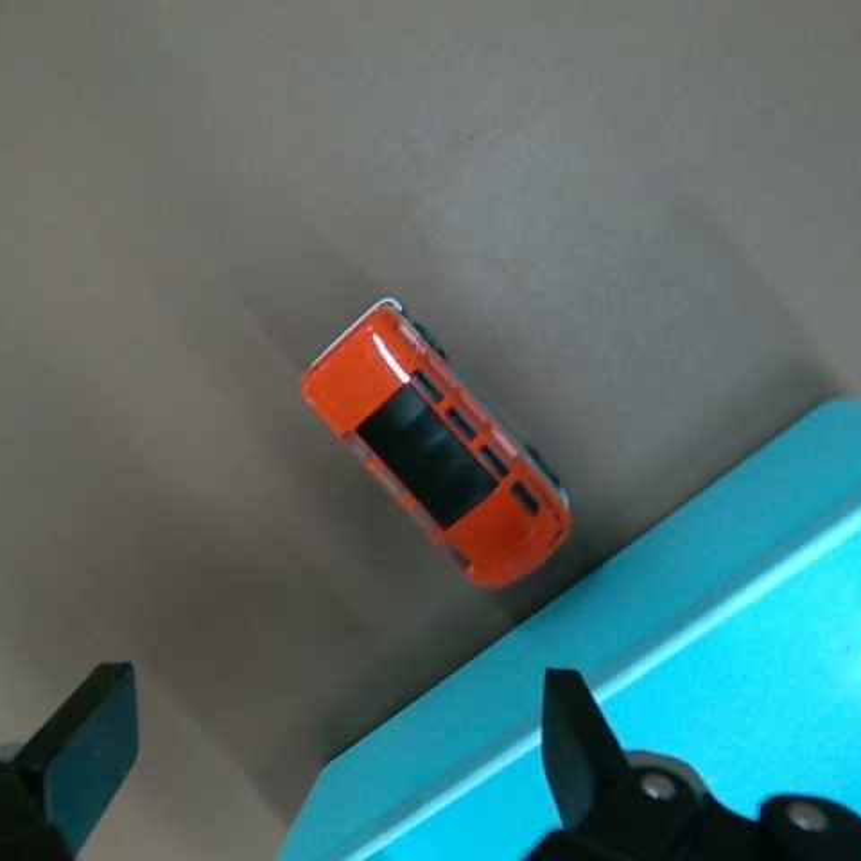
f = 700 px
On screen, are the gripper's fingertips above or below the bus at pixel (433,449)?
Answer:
Below
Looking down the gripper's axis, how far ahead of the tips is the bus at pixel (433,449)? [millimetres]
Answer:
95 mm
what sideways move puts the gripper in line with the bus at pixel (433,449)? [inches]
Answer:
Right: 1.1 in
